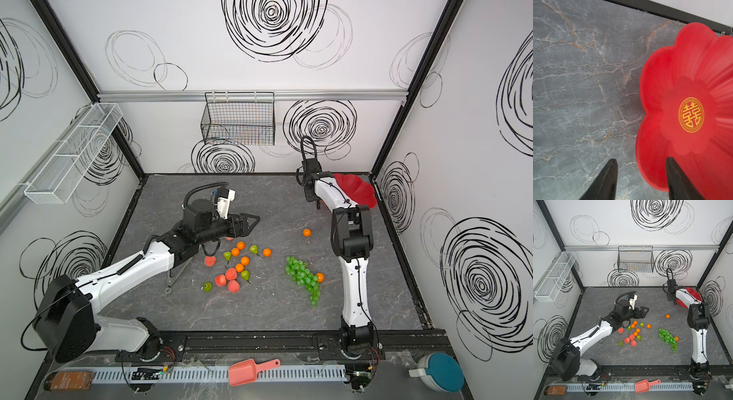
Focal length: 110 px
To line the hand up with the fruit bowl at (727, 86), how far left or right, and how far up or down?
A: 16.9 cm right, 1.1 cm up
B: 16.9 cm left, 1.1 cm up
A: 16.9 cm right, 1.1 cm up
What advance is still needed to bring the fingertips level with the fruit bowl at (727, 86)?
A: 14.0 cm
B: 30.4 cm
A: 14.0 cm
